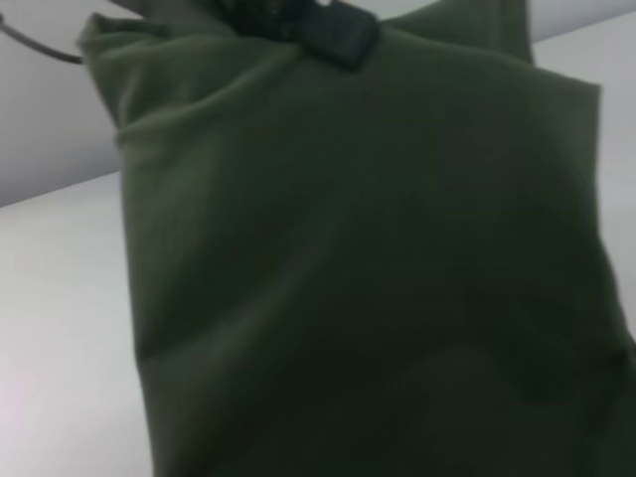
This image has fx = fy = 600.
Prompt: Can you tell how far pixel (69, 148) is from the camera?
A) 1183mm
B) 634mm
C) 2209mm
D) 4122mm
Response: B) 634mm

Prompt: Between pixel (103, 167) and pixel (8, 435), which is nearer the lens?
A) pixel (8, 435)
B) pixel (103, 167)
Response: A) pixel (8, 435)

Prompt: Length of the straight line joining pixel (600, 183) and pixel (70, 424)?
A) 181mm
B) 392mm
C) 1851mm
D) 852mm
Response: B) 392mm

Prompt: Which is farther from the spot the photo was taken from, pixel (70, 424) or pixel (604, 85)?
A) pixel (604, 85)
B) pixel (70, 424)
Response: A) pixel (604, 85)

